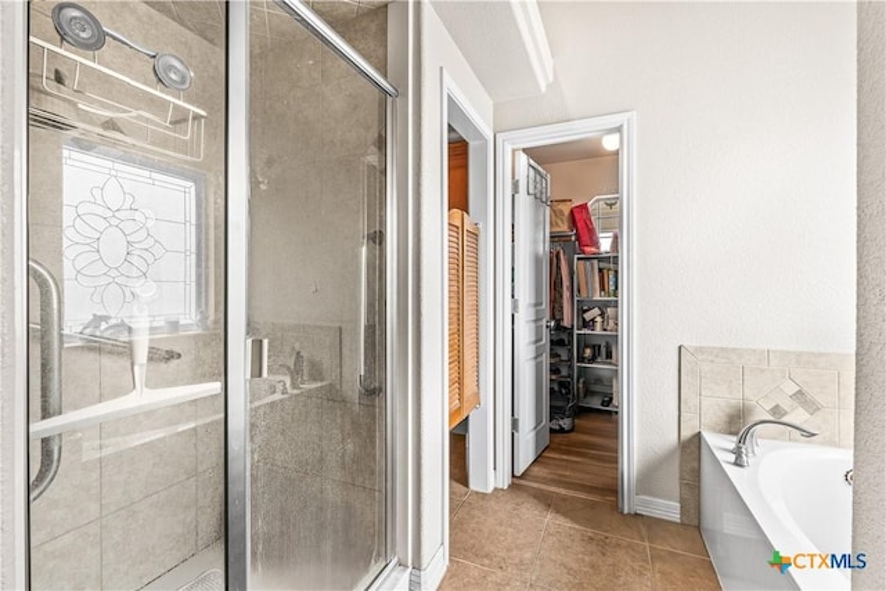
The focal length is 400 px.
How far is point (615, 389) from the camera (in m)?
3.818
